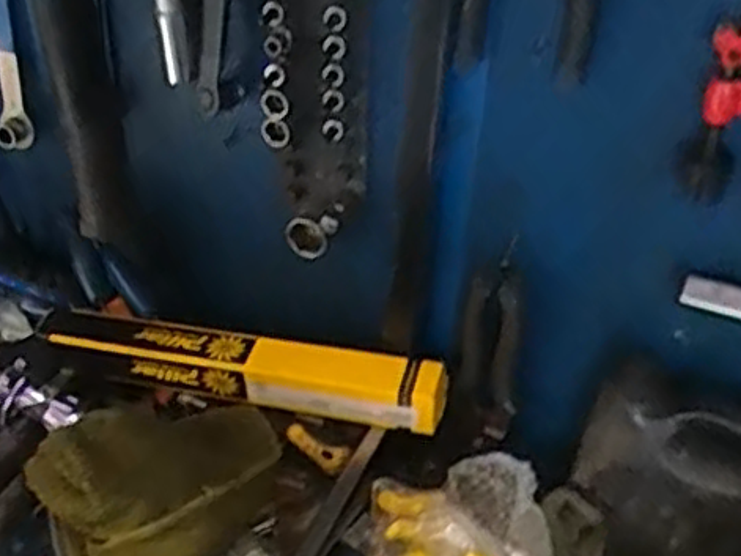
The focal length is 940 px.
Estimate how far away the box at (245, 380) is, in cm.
78.8
